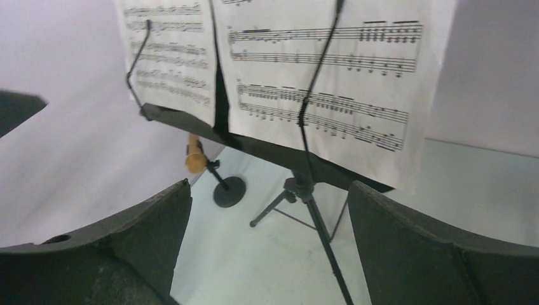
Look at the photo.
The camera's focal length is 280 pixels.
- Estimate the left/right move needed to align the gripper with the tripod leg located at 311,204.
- 7.3 cm to the right.
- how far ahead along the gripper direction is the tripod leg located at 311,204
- 15.3 cm.
